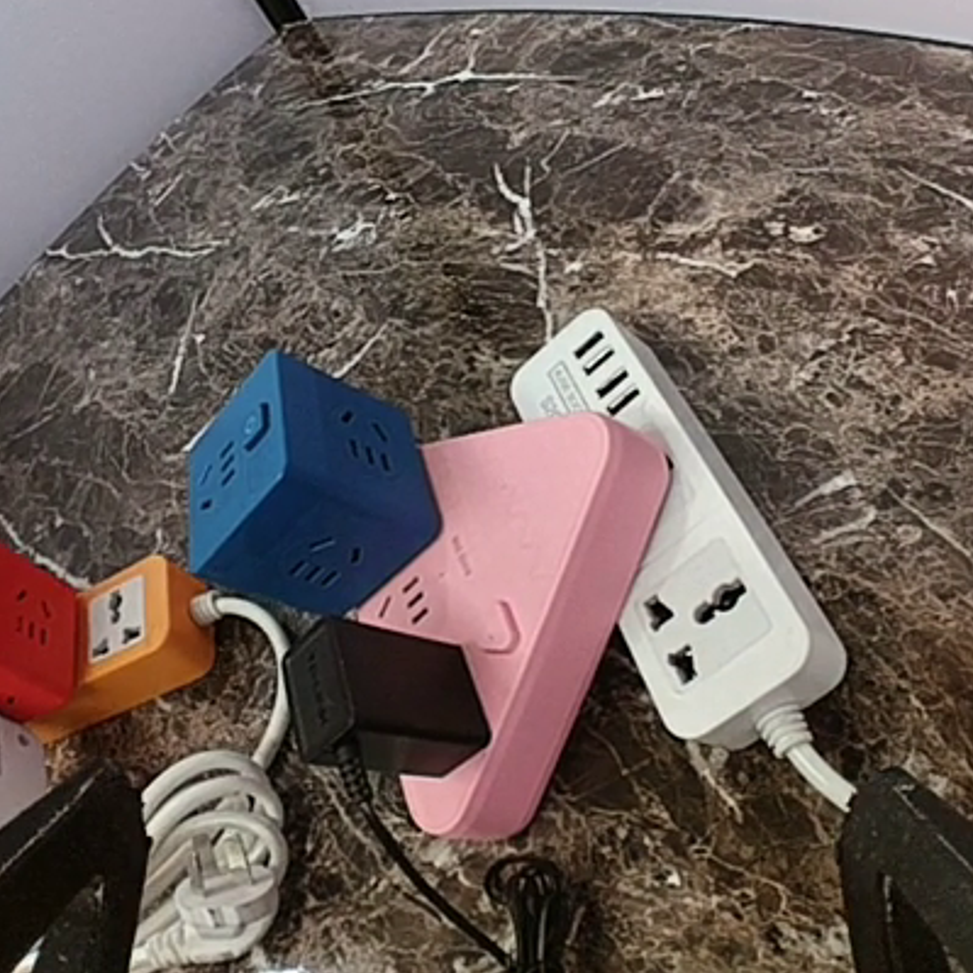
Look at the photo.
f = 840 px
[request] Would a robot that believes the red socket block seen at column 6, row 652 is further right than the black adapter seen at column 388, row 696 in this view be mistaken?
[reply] yes
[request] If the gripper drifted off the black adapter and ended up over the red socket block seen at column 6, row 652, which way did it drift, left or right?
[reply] left
